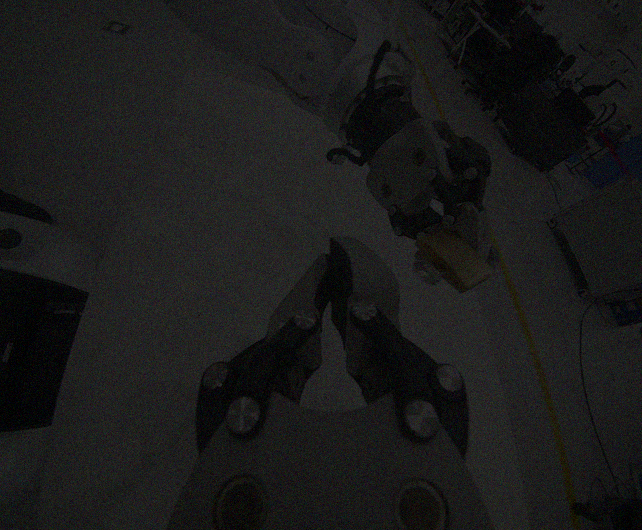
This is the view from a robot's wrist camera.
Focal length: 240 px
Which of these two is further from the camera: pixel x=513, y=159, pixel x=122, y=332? Pixel x=513, y=159
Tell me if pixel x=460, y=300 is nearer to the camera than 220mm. No
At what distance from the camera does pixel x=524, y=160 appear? 3498mm
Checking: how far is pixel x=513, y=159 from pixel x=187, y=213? 4276mm
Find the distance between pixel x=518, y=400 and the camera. 1350mm
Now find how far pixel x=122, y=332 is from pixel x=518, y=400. 1930mm
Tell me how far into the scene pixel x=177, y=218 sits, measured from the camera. 313mm
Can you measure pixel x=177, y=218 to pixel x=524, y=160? 4701mm
